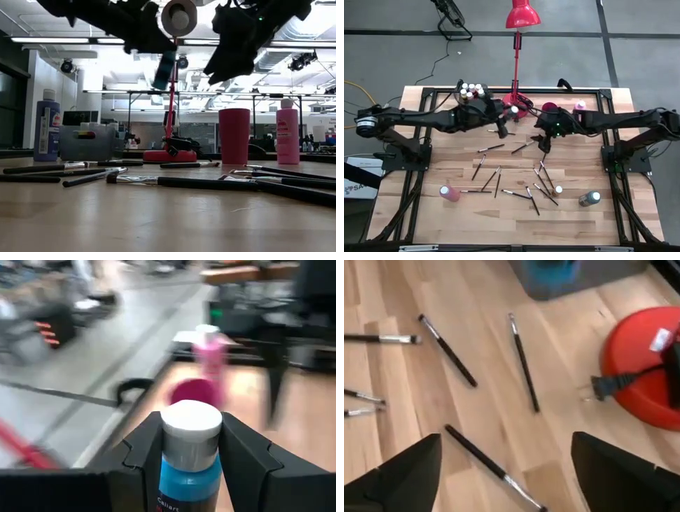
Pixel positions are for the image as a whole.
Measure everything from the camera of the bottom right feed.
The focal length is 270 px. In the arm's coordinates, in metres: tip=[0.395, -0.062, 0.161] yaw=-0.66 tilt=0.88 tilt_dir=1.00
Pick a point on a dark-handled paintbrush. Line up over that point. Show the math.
Dark-handled paintbrush: at (495, 470)
Going straight down, the gripper lands at: (517, 504)
Offset right in the image: about -0.019 m
Offset up in the image: about 0.029 m
Image right, in the arm's axes = (cos(yaw), sin(yaw)) = (cos(-0.66), sin(-0.66)) = (0.790, -0.613)
Image up, in the arm's axes = (-sin(yaw), cos(yaw)) = (0.613, 0.790)
Move = offset right * image right + offset up * image up = -0.019 * (0.790, -0.613) + 0.029 * (0.613, 0.790) = (0.003, 0.035) m
New position = tip + move = (0.395, -0.062) + (0.003, 0.035) = (0.398, -0.027) m
Length of the move = sqrt(0.003^2 + 0.035^2) = 0.035 m
Already lined up (within 0.02 m)? 0.035 >= 0.02, so no
